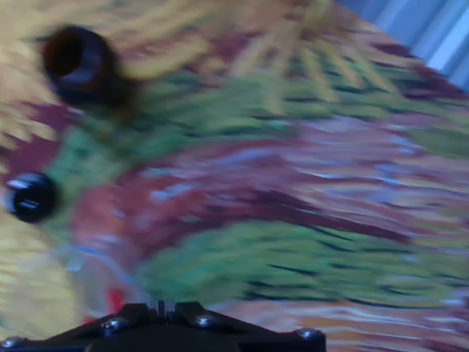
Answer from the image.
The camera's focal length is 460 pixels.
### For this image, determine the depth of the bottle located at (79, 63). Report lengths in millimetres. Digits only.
319

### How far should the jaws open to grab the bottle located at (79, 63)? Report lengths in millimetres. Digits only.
51

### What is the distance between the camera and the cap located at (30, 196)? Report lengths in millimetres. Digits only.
408

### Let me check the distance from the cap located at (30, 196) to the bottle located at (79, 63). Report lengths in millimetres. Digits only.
143

